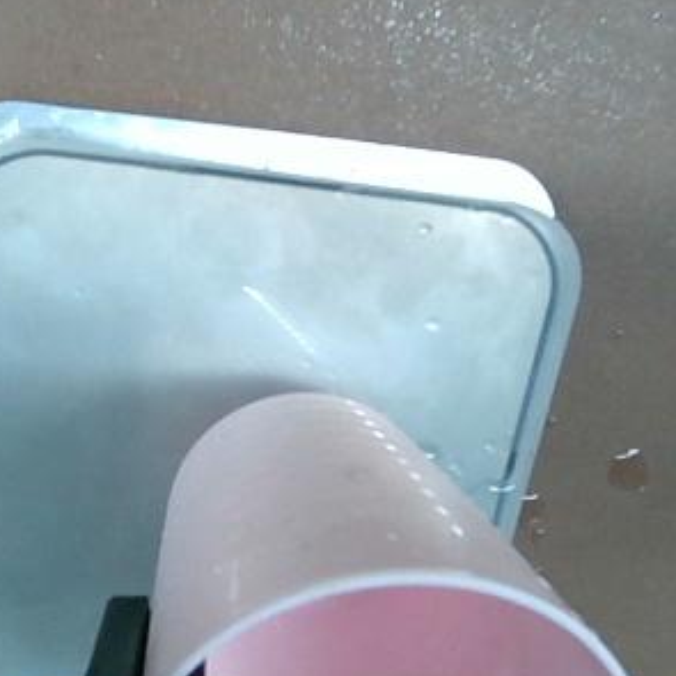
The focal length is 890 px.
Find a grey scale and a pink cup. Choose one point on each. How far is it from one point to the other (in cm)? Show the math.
Grey scale: at (159, 317), depth ~ 19.1 cm
Pink cup: at (390, 617), depth ~ 19.8 cm
Difference in the image plane ~ 8.4 cm
Depth difference = 19.8 - 19.1 = 0.7 cm
Distance = sqrt(difference in the image plane**2 + depth difference**2) = sqrt(8.4**2 + 0.7**2) = 8.4 cm
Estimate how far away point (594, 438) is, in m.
0.26
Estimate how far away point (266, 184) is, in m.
0.19
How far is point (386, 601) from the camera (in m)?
0.20
